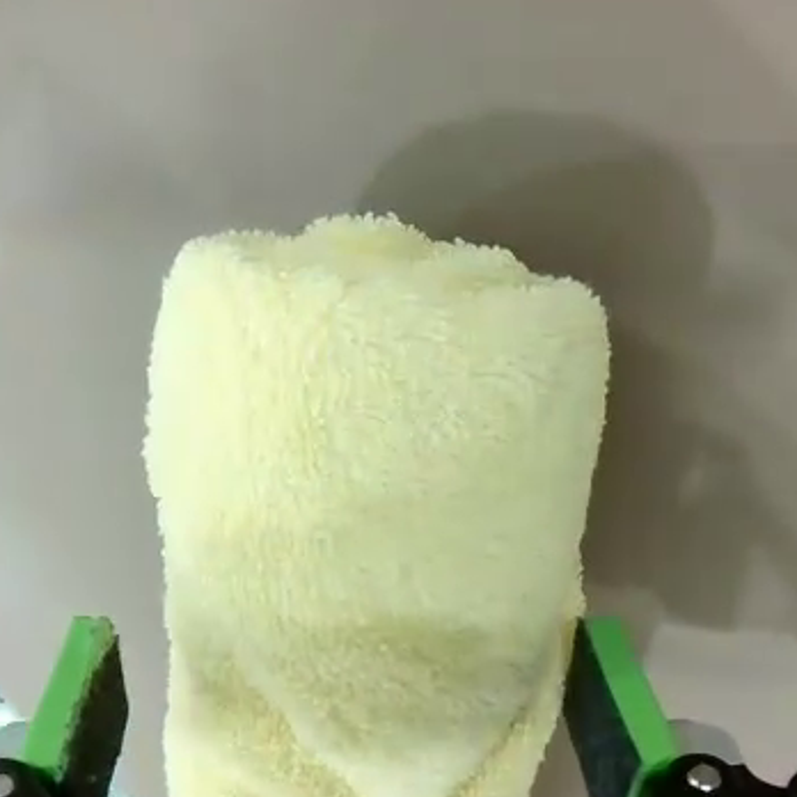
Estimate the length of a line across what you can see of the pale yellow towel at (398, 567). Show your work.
Real size ≈ 6.7 cm
Edges: (165, 580), (581, 558)
Apparent size = √((581 - 165)² + (580 - 558)²) = 417 px
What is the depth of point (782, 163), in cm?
13.1
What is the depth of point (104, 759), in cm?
11.3
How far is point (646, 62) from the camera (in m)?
0.141
